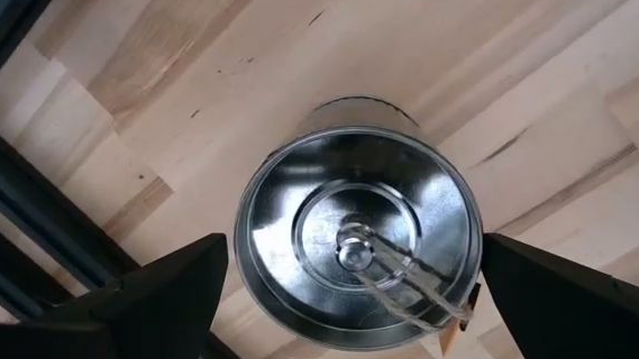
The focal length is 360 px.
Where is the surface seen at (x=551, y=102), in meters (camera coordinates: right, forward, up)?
(0.112, 0.174, 0.037)

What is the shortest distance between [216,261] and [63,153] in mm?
163

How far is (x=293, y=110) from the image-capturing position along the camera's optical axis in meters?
0.186

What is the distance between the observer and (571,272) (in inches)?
3.02

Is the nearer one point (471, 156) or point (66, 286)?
point (471, 156)

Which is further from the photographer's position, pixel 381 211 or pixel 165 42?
pixel 165 42

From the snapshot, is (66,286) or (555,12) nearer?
(555,12)

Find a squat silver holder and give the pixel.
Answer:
(355, 266)

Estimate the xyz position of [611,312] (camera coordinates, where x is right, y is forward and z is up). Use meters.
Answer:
(0.052, 0.063, -0.024)

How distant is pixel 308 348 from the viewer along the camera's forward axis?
230mm

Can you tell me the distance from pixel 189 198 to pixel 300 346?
0.117 meters

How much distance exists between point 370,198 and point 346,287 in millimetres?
30

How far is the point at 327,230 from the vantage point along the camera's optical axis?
0.351 ft

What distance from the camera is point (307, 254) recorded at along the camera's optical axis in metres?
0.110

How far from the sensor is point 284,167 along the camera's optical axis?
0.105 meters

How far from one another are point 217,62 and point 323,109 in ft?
0.199

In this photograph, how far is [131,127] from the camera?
0.197m

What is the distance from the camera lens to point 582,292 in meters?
0.069
